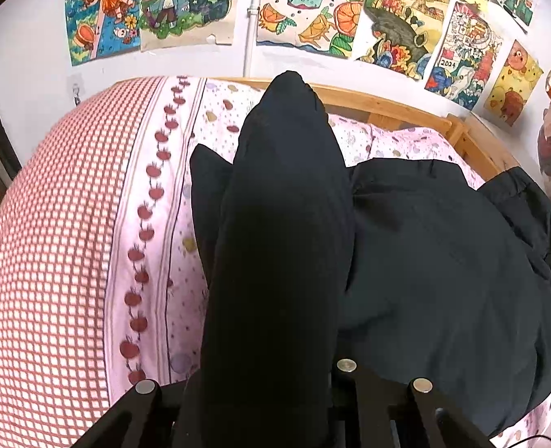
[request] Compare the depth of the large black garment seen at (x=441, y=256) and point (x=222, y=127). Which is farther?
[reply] It's point (x=222, y=127).
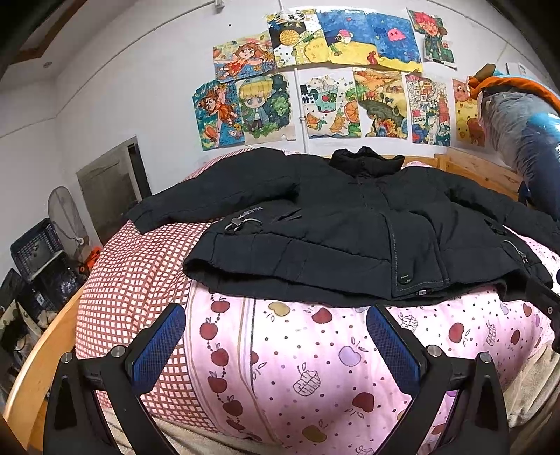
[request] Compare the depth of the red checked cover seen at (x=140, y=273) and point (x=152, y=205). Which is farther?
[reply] It's point (x=152, y=205).
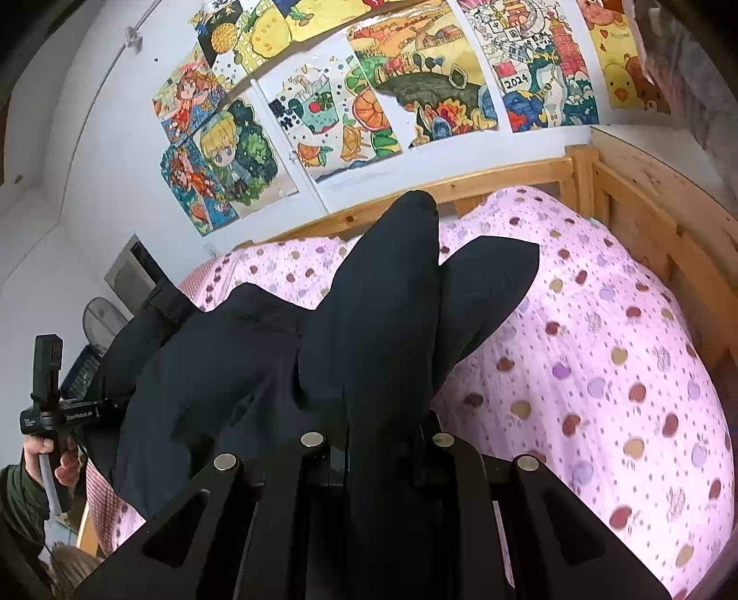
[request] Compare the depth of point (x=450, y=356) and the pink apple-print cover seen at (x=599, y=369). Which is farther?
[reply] It's the pink apple-print cover seen at (x=599, y=369).
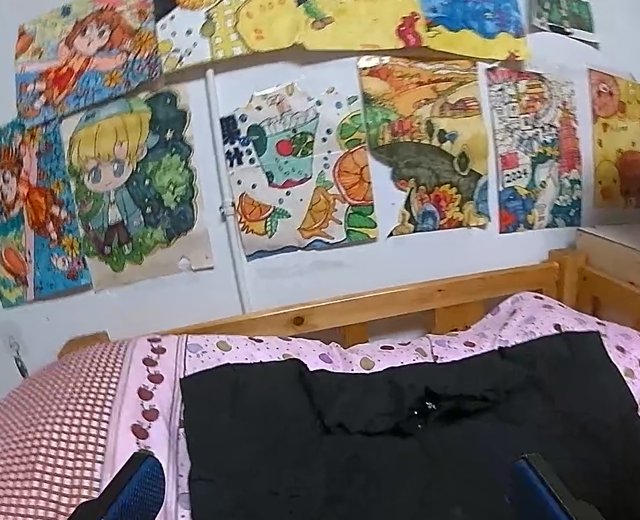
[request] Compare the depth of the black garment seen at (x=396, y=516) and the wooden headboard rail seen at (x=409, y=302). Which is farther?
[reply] It's the wooden headboard rail.
